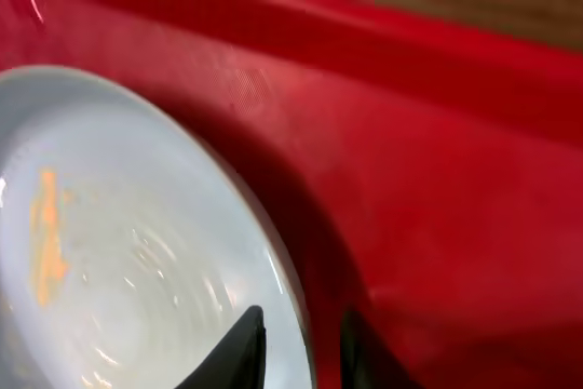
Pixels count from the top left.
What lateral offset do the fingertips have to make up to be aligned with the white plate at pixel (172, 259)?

It comes to 1.8 inches to the left.

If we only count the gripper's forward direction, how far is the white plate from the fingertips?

Looks like 1.1 inches.

